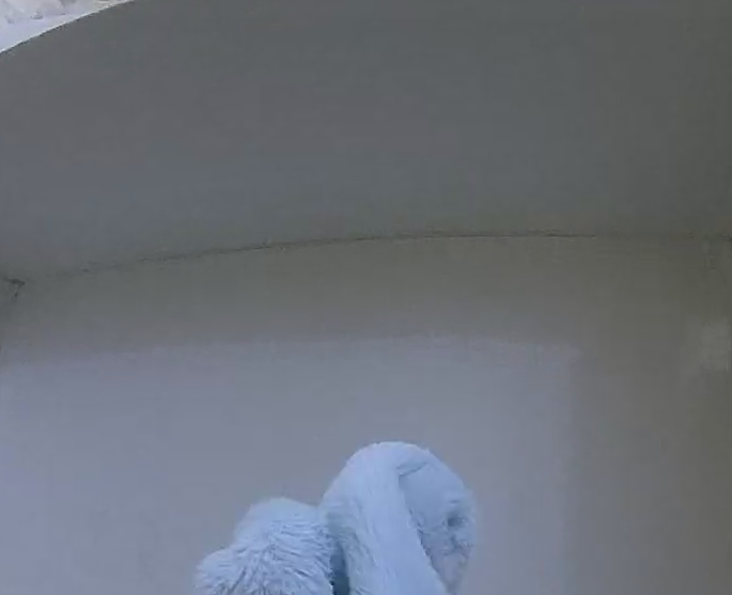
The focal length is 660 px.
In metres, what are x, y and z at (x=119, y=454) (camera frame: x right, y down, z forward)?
(-0.095, 0.057, 0.234)

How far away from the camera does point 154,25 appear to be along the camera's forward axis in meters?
0.180

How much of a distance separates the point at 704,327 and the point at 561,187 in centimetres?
6.8

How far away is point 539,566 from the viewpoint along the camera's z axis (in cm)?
17.8

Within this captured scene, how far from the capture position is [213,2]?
0.174 meters

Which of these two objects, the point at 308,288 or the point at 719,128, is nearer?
the point at 719,128

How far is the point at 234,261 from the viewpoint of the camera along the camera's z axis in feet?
0.887

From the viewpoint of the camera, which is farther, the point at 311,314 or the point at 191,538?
the point at 311,314

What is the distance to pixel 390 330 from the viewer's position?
0.769 feet

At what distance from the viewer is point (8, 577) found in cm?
21.6

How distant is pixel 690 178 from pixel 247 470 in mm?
183

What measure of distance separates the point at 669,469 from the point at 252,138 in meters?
0.172

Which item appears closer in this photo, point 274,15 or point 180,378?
point 274,15

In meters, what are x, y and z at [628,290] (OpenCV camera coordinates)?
(0.092, -0.007, 0.222)

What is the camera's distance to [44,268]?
0.959 feet

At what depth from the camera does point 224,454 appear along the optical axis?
22.3 centimetres

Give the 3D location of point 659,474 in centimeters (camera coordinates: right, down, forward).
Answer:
(9.2, 5.0, 18.5)

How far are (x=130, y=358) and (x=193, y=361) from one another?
0.102 ft

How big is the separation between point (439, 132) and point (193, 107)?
3.11 inches

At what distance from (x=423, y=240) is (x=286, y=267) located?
0.054 m

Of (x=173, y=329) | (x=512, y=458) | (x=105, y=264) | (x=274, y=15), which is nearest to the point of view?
(x=274, y=15)

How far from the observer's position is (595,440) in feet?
0.641

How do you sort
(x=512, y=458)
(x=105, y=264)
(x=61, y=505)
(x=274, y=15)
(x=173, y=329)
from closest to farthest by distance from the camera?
(x=274, y=15), (x=512, y=458), (x=61, y=505), (x=173, y=329), (x=105, y=264)
